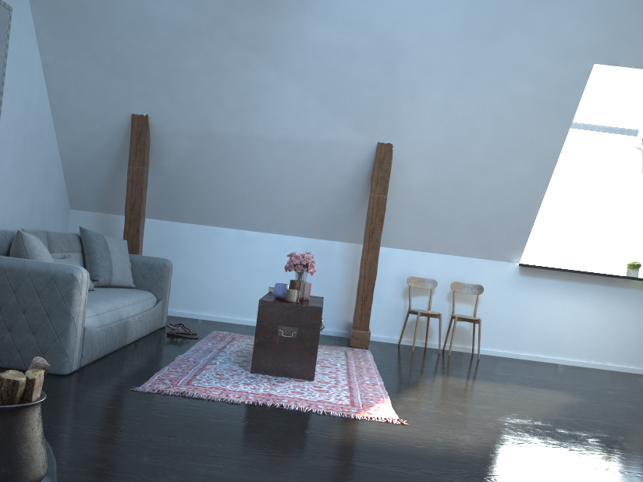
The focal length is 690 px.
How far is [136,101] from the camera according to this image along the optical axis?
6.14 meters

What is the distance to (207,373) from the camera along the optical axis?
14.3 ft

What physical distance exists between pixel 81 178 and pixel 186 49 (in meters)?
1.84

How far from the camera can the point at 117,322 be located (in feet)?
15.5

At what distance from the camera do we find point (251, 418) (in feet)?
11.2

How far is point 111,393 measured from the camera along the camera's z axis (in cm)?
356

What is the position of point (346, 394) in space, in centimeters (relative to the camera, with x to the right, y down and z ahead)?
(16, 94, 424)

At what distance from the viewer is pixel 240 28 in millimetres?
5622

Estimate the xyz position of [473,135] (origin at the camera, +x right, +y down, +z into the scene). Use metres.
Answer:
(1.32, -0.92, 6.08)

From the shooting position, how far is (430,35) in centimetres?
553

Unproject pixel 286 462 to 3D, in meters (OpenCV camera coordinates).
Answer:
(-0.14, 0.90, 2.79)

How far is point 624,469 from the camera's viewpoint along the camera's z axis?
10.9ft

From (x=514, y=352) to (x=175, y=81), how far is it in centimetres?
417

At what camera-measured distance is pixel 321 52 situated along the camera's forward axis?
5.70 meters

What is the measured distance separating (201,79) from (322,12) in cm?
120

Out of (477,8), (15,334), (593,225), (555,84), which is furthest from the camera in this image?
(593,225)

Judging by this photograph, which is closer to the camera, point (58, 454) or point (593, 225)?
point (58, 454)

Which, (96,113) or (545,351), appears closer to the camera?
(96,113)

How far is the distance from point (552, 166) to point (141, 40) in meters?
3.71

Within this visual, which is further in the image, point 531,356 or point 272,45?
point 531,356

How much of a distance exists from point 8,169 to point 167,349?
6.73ft

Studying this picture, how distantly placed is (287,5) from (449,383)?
124 inches

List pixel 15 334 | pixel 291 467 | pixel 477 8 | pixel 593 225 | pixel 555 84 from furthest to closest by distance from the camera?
1. pixel 593 225
2. pixel 555 84
3. pixel 477 8
4. pixel 15 334
5. pixel 291 467
